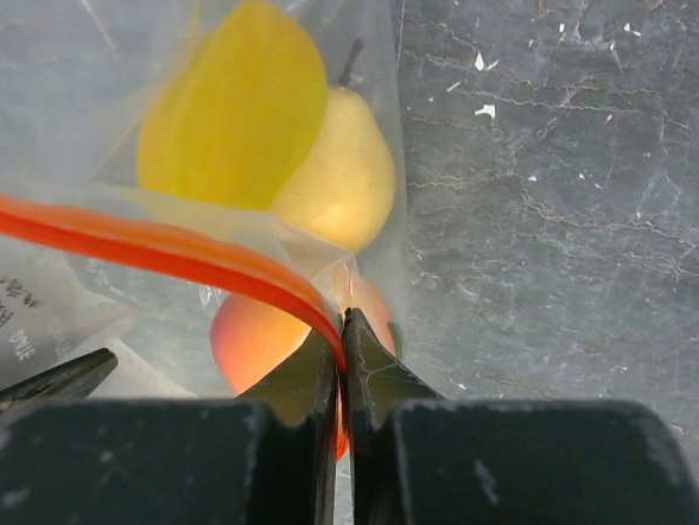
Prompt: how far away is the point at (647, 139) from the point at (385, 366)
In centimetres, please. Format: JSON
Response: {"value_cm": 23}

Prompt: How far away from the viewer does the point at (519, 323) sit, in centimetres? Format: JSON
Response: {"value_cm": 29}

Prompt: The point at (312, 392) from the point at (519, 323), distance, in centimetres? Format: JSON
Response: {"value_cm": 24}

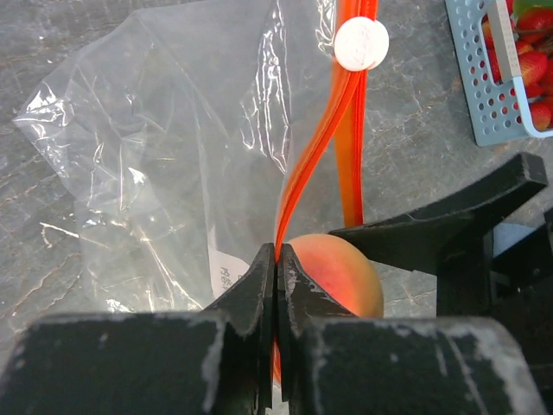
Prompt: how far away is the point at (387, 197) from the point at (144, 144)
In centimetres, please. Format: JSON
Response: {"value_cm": 27}

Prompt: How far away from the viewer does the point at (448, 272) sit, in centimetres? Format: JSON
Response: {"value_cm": 21}

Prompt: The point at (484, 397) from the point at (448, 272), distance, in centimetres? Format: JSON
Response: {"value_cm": 20}

